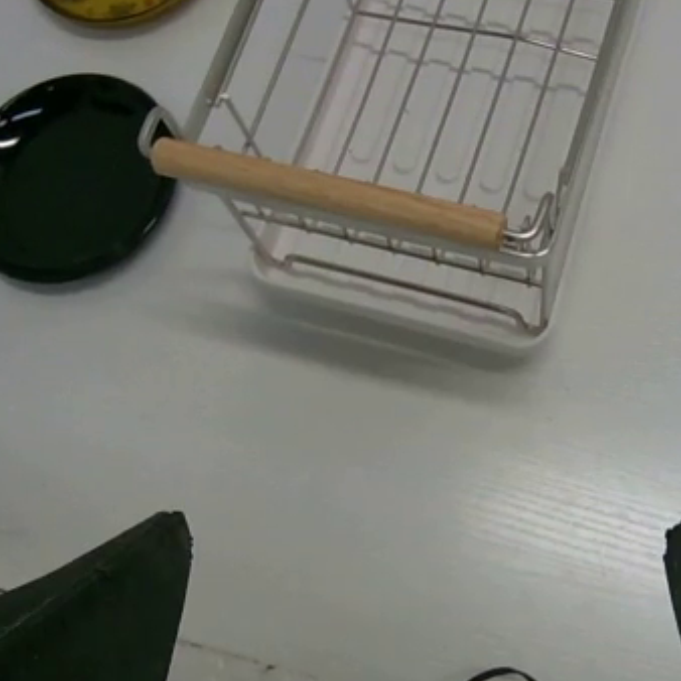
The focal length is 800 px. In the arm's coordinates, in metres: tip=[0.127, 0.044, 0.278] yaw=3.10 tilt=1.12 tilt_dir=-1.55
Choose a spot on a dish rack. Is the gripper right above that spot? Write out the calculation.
Dish rack: pixel (393, 127)
Where the gripper would land: (499, 589)
Error right in the image ≈ -0.057 m
Error up in the image ≈ 0.280 m
Image right, in the arm's axes = (cos(yaw), sin(yaw)) = (cos(3.10), sin(3.10)) = (-0.999, 0.042)
Image up, in the arm's axes = (-sin(yaw), cos(yaw)) = (-0.042, -0.999)
Move = error right * image right + error up * image up = -0.057 * (-0.999, 0.042) + 0.280 * (-0.042, -0.999) = (0.045, -0.282) m
Goal = tip + move = (0.127, 0.044) + (0.045, -0.282) = (0.172, -0.238) m
Distance to move = sqrt(0.045^2 + (-0.282)^2) = 0.286 m
Lined up (within 0.02 m)? 0.286 >= 0.02, so no
